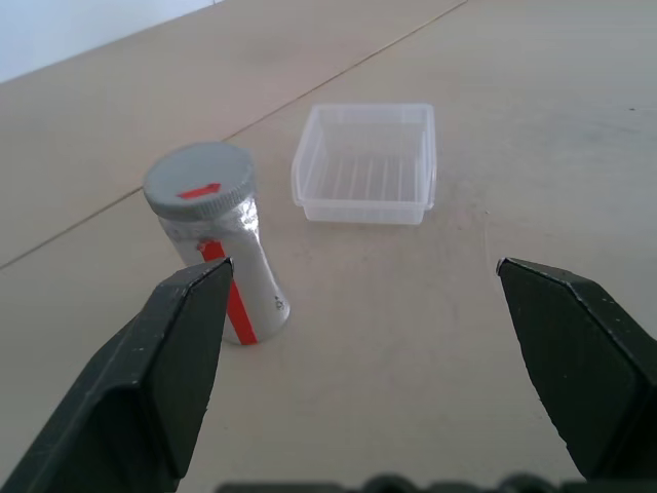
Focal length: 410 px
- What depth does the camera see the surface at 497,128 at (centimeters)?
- 36.5 cm
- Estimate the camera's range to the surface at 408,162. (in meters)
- 0.334 m
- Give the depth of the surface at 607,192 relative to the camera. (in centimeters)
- 29.6 cm
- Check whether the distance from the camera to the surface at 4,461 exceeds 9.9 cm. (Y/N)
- Y
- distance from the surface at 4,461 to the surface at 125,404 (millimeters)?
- 218 mm
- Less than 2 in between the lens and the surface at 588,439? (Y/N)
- N
